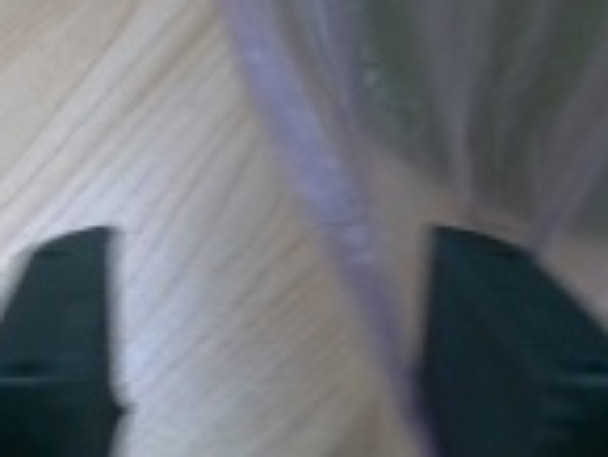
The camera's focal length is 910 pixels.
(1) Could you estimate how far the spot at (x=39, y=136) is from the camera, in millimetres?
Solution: About 180 millimetres from the camera.
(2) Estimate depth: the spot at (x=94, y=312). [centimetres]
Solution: Roughly 8.9 centimetres.
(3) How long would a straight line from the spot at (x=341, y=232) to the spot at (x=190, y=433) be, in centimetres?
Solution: It's about 4.7 centimetres.
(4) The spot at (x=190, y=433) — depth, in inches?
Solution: 5.7 inches.
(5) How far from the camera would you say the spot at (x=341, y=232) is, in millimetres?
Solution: Around 168 millimetres.
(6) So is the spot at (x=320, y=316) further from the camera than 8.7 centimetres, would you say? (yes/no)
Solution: Yes
